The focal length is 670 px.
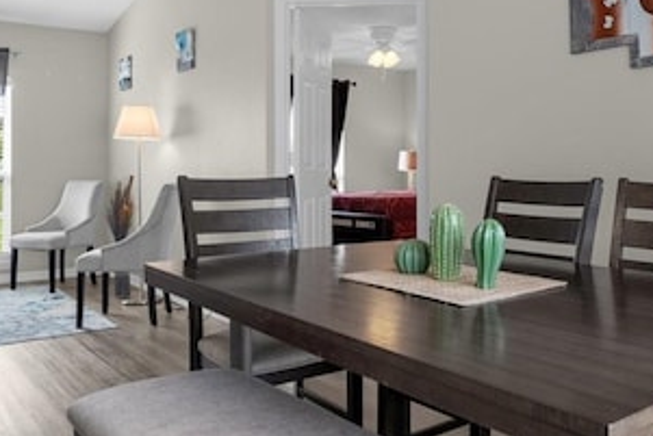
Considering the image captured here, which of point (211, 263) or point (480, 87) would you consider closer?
point (211, 263)

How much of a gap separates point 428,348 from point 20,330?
4144 millimetres

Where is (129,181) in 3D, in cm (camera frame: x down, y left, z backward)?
(-33, 166, -622)

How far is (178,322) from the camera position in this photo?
4666 millimetres

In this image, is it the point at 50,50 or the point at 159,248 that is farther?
the point at 50,50

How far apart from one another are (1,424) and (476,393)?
2.64m

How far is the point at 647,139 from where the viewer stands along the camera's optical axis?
7.87 ft

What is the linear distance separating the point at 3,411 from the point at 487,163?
2.33 m

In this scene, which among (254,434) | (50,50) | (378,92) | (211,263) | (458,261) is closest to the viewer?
(254,434)

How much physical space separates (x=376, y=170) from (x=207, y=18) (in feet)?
13.5

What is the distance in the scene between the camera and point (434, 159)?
3440mm

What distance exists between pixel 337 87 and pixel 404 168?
1283mm

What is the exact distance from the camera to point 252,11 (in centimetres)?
422

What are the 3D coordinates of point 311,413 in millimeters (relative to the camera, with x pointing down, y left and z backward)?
(374, 20, -1334)

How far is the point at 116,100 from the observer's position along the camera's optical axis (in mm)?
6672

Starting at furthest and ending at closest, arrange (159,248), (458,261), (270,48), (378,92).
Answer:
(378,92) → (159,248) → (270,48) → (458,261)

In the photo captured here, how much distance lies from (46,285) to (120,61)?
6.80 ft

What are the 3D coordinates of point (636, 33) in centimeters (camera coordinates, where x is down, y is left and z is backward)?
(-71, -119, -240)

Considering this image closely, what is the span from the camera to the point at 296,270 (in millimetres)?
1779

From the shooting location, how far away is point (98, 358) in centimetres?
387

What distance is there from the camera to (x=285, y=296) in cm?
143

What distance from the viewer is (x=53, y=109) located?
666 cm

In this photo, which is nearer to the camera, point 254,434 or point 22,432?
point 254,434
